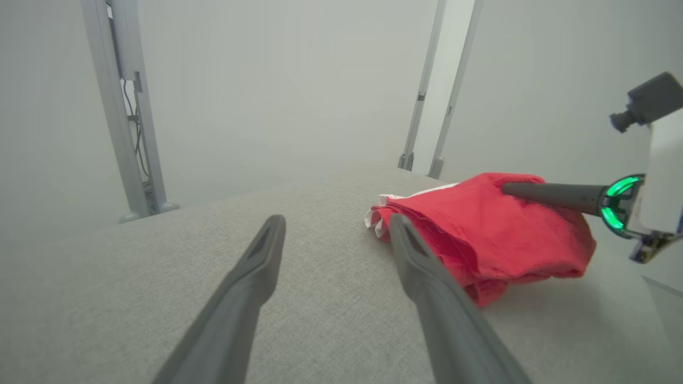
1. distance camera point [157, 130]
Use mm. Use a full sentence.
The camera is separated from point [157, 130] by 498 millimeters.
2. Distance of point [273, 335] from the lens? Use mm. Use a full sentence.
The distance between the lens and point [273, 335] is 164 millimeters.
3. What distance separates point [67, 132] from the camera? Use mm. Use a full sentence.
Point [67, 132] appears at a camera distance of 399 millimeters.
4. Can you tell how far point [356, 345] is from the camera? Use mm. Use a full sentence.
The distance between the lens and point [356, 345] is 166 millimeters.
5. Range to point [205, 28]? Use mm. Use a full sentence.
Point [205, 28] sits 483 millimeters from the camera.
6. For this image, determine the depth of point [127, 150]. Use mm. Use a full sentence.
Looking through the camera, point [127, 150] is about 474 millimeters away.
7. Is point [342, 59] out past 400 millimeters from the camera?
yes
